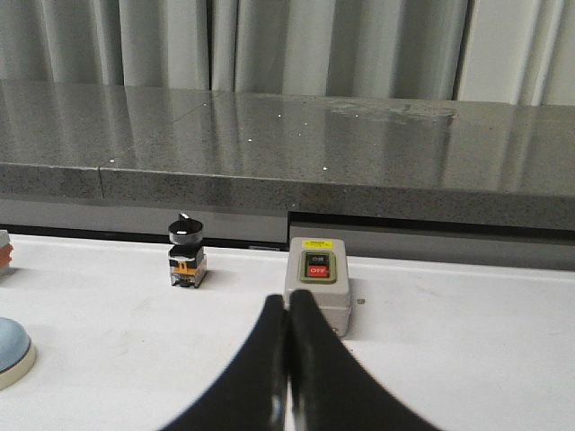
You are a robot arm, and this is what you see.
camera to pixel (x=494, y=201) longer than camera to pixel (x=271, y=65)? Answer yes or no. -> No
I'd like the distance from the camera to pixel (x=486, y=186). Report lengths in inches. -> 19.6
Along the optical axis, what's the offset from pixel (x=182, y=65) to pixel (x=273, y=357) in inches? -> -40.2
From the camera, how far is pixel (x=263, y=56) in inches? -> 43.6
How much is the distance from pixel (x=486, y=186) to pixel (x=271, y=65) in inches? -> 29.9
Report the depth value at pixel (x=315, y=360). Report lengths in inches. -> 3.1
